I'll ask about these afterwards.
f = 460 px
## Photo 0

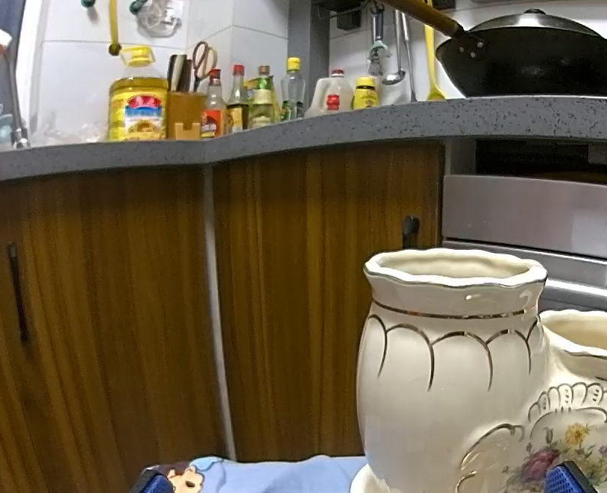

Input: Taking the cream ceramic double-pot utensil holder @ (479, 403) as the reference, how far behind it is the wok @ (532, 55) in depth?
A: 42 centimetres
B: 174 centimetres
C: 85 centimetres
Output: A: 42 centimetres
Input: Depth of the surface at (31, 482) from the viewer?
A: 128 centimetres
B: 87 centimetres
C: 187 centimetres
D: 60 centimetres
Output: D: 60 centimetres
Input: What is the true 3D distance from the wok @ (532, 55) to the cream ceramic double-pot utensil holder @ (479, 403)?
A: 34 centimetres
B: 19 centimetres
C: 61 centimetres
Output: C: 61 centimetres
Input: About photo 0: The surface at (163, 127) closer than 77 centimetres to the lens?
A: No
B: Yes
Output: A: No
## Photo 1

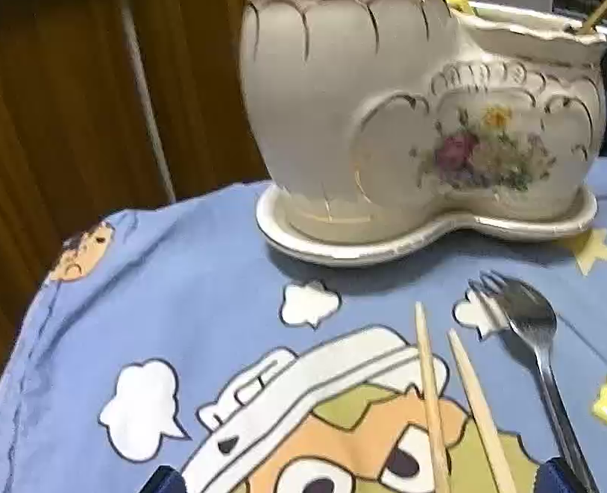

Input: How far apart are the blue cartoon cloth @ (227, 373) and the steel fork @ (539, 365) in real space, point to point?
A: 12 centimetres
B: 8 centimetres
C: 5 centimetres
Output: A: 12 centimetres
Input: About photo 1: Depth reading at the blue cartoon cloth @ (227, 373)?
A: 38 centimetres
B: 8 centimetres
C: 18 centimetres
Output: C: 18 centimetres
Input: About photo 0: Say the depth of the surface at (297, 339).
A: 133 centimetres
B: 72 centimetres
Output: B: 72 centimetres
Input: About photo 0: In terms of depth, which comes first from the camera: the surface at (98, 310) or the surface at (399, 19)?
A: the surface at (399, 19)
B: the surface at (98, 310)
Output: B: the surface at (98, 310)
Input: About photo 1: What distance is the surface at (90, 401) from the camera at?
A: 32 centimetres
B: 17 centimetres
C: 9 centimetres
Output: B: 17 centimetres
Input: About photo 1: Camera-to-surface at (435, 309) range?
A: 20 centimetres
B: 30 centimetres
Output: A: 20 centimetres
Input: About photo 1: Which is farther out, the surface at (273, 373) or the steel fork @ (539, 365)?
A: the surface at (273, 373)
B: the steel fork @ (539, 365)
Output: A: the surface at (273, 373)
